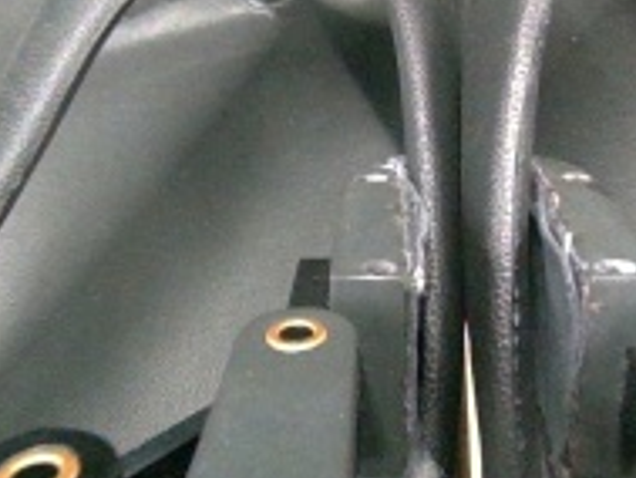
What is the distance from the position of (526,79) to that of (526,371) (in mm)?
41

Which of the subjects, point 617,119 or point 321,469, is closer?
point 321,469

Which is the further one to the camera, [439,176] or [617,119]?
[617,119]

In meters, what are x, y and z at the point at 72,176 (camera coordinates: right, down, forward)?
(-0.062, -0.016, 0.195)

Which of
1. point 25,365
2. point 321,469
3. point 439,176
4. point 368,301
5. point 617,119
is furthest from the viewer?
point 25,365

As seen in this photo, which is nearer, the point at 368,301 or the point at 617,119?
the point at 368,301

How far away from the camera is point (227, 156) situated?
0.188m

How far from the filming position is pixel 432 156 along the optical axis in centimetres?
11.4

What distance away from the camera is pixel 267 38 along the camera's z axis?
19.6 cm

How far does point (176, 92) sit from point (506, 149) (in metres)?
0.120

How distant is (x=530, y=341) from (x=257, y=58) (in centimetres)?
12.5

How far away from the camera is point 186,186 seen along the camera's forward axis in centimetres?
18.8

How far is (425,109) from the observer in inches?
4.64

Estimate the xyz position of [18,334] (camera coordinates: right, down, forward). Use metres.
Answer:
(-0.069, 0.022, 0.183)

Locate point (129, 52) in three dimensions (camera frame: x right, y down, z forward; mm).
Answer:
(-51, -52, 206)

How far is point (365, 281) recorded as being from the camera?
0.271 feet

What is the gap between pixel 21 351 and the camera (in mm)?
181

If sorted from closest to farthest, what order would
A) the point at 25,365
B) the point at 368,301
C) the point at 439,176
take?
the point at 368,301 → the point at 439,176 → the point at 25,365

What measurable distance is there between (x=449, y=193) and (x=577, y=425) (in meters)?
0.043

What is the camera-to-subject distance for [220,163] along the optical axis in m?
0.188

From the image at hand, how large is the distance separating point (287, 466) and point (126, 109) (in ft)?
0.515

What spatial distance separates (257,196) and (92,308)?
4.7 cm

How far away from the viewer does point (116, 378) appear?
0.173 meters
